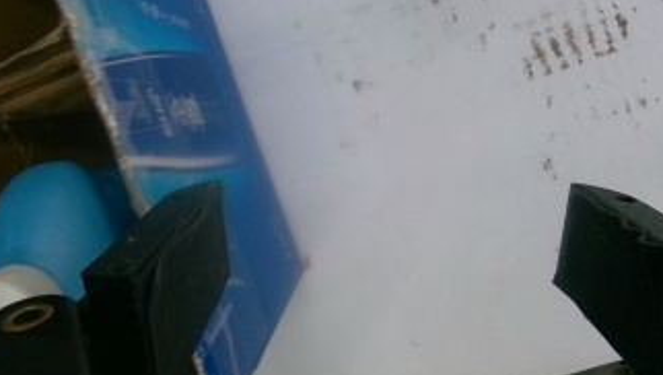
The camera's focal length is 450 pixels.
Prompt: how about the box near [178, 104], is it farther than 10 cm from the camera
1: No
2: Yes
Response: 2

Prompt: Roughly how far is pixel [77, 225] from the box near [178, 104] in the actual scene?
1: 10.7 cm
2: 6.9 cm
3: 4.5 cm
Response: 2

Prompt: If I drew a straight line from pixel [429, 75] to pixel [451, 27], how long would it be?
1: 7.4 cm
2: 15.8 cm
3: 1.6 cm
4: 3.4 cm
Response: 4

